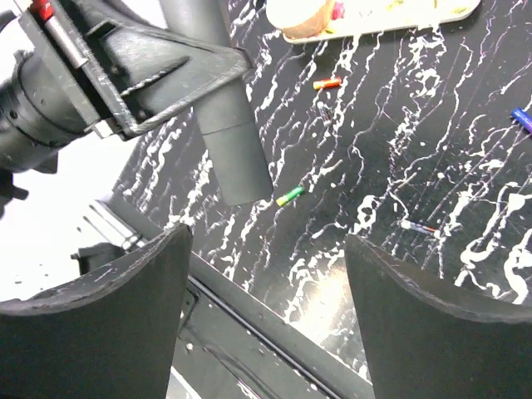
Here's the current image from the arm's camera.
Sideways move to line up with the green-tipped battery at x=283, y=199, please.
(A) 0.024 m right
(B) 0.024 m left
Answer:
(A)
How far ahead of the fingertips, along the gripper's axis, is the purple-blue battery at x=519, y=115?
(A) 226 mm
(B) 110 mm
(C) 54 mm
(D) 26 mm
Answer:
(A)
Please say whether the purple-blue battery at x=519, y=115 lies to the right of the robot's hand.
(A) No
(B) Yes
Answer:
(B)
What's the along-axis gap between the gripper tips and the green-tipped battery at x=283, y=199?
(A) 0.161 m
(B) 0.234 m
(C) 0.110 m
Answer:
(B)
